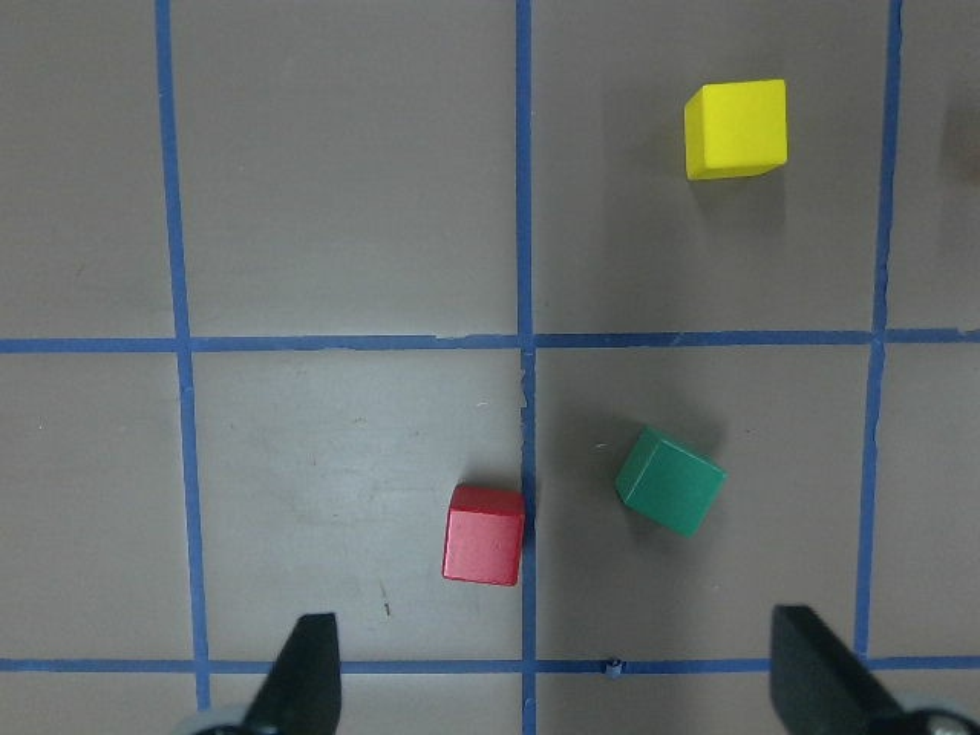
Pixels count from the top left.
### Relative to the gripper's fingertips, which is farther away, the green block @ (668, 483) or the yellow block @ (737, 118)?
The yellow block.

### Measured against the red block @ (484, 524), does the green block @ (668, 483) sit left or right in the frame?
Right.

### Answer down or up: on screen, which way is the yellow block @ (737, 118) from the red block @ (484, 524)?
Up.

